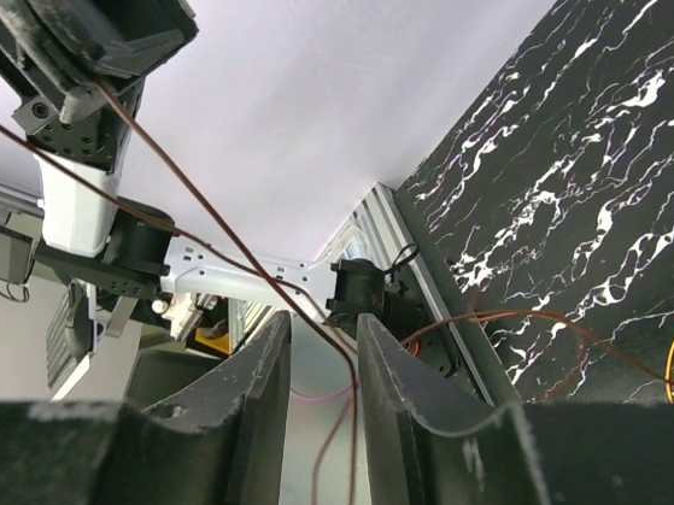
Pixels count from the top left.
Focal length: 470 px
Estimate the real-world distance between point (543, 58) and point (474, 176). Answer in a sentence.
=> Point (543, 58) and point (474, 176) are 0.175 metres apart.
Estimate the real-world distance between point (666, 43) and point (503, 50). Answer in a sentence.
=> Point (666, 43) and point (503, 50) are 0.245 metres apart.
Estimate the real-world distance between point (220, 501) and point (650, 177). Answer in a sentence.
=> Point (220, 501) and point (650, 177) are 0.510 metres apart.
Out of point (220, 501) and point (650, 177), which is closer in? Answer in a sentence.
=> In this photo, of point (220, 501) and point (650, 177), the one closer to the camera is point (220, 501).
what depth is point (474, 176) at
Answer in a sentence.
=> The scene depth at point (474, 176) is 0.655 metres.
